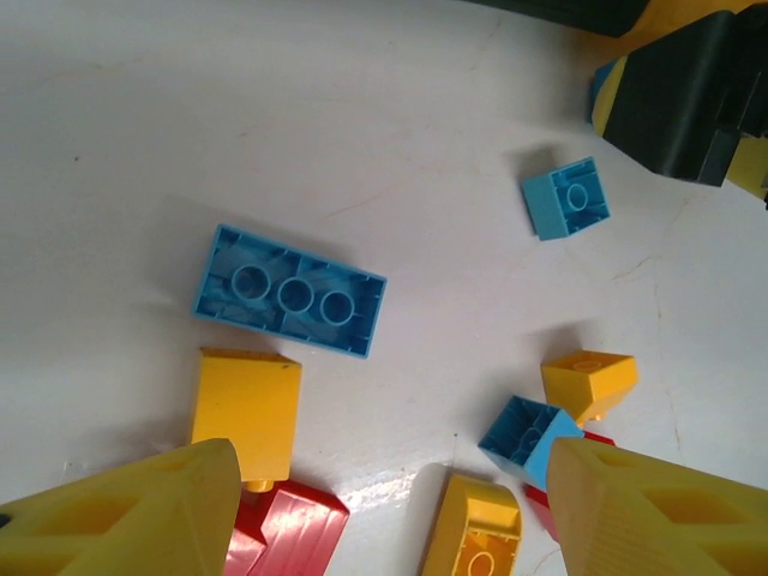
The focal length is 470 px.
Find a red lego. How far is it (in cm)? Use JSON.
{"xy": [289, 528], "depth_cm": 17.0}
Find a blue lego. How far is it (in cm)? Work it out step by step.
Position in the image: (262, 285)
Opposite edges: (206, 269), (376, 319)
Size in the image = √((376 − 206)² + (319 − 269)²) = 177 px
Actual size ≈ 6.3 cm
Distance = focal length × actual size / size in the image = 470 × 6.3 / 177 = 16.7 cm
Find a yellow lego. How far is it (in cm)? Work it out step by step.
Position in the image: (249, 389)
Opposite edges: (194, 414), (294, 426)
Size in the image = √((294 − 194)² + (426 − 414)²) = 101 px
Actual size ≈ 3.1 cm
Distance = focal length × actual size / size in the image = 470 × 3.1 / 101 = 14.4 cm
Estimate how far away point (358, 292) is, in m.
0.18
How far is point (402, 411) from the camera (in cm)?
20.7
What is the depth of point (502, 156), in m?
0.23
